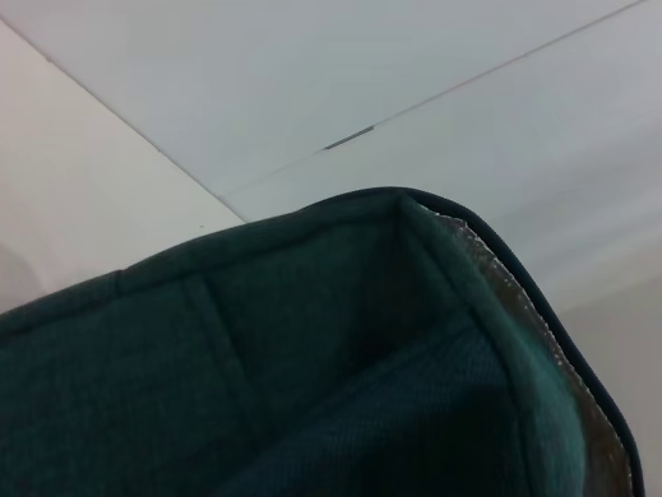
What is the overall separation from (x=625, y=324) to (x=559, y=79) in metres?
0.981

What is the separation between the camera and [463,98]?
0.611 metres

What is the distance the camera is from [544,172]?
2.633 feet

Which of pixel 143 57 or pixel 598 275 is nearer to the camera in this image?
pixel 143 57

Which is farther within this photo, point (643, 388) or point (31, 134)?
point (643, 388)

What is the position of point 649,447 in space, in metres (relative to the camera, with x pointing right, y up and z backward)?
(0.583, -0.366, -1.447)

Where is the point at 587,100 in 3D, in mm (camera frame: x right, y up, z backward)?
(222, 129, -681)

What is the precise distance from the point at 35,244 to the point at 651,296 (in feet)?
4.475

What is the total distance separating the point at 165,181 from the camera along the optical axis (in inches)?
21.42

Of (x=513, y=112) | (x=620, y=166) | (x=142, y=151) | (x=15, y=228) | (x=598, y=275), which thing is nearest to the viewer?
(x=15, y=228)

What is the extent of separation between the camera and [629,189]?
939mm

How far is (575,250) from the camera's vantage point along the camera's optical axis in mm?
1110

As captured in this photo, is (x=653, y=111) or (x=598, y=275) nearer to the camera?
(x=653, y=111)

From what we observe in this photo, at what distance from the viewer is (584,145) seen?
772 millimetres

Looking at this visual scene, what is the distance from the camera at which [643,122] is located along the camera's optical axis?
0.766 metres

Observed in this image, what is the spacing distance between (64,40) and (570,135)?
48.6 cm

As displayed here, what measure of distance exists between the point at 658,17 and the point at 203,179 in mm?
367

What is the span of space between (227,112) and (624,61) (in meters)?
0.333

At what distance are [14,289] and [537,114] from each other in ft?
1.604

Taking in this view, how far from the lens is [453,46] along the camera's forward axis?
54.0cm

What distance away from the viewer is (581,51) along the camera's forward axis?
602mm

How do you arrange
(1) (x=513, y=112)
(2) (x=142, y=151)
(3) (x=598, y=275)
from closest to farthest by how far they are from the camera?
(2) (x=142, y=151)
(1) (x=513, y=112)
(3) (x=598, y=275)

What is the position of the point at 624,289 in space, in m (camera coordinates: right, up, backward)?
(0.551, -0.078, -1.479)
